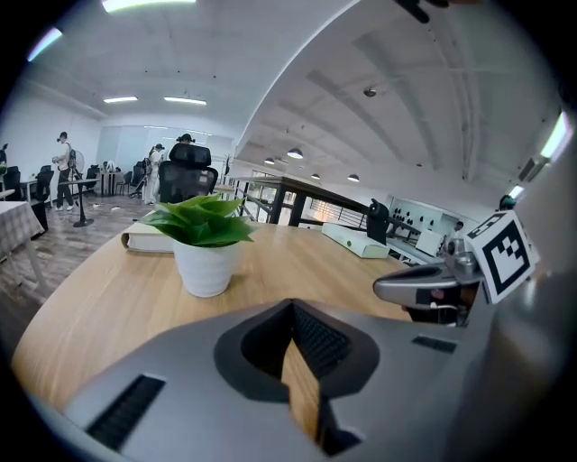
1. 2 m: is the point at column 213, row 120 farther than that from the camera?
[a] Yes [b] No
[a] Yes
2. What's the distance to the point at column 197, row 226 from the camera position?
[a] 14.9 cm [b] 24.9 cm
[a] 14.9 cm
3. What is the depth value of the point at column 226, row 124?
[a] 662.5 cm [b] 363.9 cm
[b] 363.9 cm
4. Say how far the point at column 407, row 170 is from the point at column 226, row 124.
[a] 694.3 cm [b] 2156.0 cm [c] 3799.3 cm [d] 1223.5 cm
[a] 694.3 cm
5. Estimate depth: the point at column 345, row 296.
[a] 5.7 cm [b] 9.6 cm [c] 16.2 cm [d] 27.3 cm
[d] 27.3 cm
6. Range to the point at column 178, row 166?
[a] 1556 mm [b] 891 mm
[b] 891 mm
